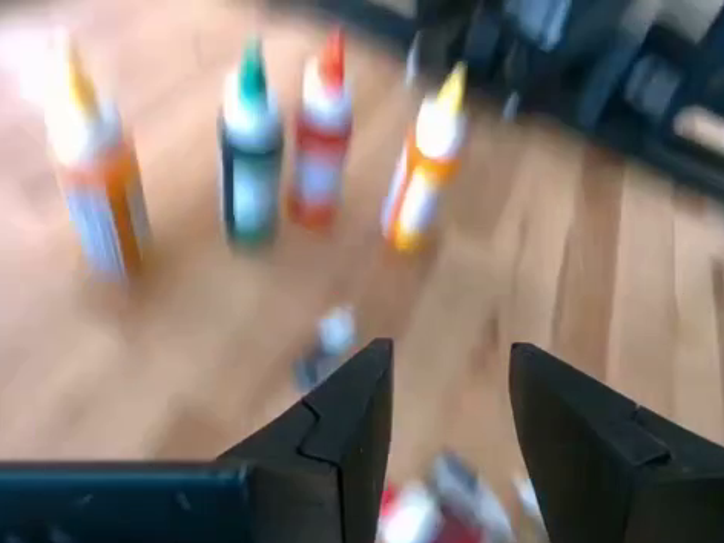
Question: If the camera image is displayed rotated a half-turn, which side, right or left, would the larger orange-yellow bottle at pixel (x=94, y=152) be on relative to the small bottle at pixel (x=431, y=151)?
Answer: right

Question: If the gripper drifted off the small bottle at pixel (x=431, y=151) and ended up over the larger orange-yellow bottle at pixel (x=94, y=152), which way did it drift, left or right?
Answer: left

